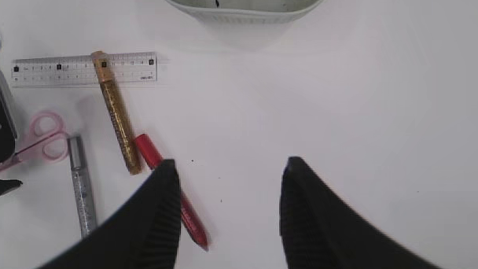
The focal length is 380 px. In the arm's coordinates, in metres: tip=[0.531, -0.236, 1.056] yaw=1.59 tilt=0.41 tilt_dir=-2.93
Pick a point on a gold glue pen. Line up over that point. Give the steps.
Gold glue pen: at (112, 97)
Spot straight below the gripper: (245, 107)
Offset right in the image ≈ -0.133 m
Offset up in the image ≈ 0.011 m
Image right, in the arm's axes = (cos(yaw), sin(yaw)) = (cos(1.59), sin(1.59)) = (-0.019, 1.000)
Image up, in the arm's axes = (-sin(yaw), cos(yaw)) = (-1.000, -0.019)
Move = offset right · image right + offset up · image up = -0.133 · (-0.019, 1.000) + 0.011 · (-1.000, -0.019) = (-0.008, -0.133) m
Goal = tip + move = (0.531, -0.236) + (-0.008, -0.133) = (0.523, -0.369) m
Length of the move = √((-0.008)² + (-0.133)²) = 0.133 m
Lined up to begin with (within 0.02 m)? 0.133 ≥ 0.02, so no
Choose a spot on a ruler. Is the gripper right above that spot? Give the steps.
Ruler: at (54, 71)
Spot straight below the gripper: (245, 107)
Offset right in the image ≈ -0.200 m
Offset up in the image ≈ 0.037 m
Image right, in the arm's axes = (cos(yaw), sin(yaw)) = (cos(1.59), sin(1.59)) = (-0.019, 1.000)
Image up, in the arm's axes = (-sin(yaw), cos(yaw)) = (-1.000, -0.019)
Move = offset right · image right + offset up · image up = -0.200 · (-0.019, 1.000) + 0.037 · (-1.000, -0.019) = (-0.033, -0.201) m
Goal = tip + move = (0.531, -0.236) + (-0.033, -0.201) = (0.498, -0.437) m
Length of the move = √((-0.033)² + (-0.201)²) = 0.204 m
Lined up (within 0.02 m)? 0.204 ≥ 0.02, so no
